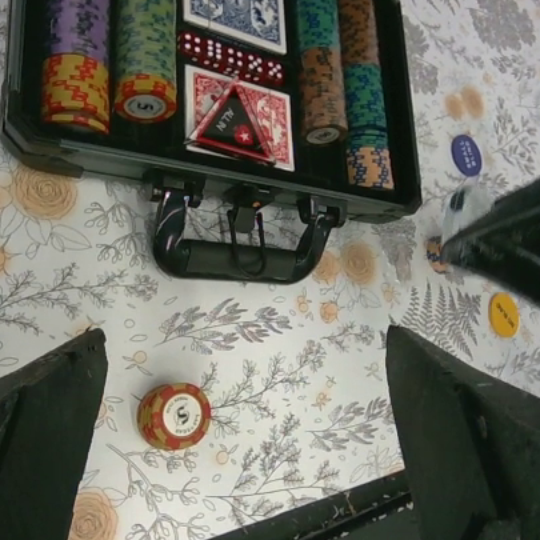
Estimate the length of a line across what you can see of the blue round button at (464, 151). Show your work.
Physical size ≈ 4.7 cm
Edge pixels: (458, 135), (474, 175)
Size in pixels = √((474 - 458)² + (175 - 135)²) = 43 px
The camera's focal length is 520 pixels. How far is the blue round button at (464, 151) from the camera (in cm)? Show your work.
Depth = focal length × physical size / size in pixels = 520 × 4.7 / 43 = 56.8 cm
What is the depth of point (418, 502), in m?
0.120
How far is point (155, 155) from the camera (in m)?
0.314
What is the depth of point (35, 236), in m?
0.315
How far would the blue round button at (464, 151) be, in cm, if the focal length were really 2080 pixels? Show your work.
Depth = focal length × physical size / size in pixels = 2080 × 4.7 / 43 = 227.3 cm
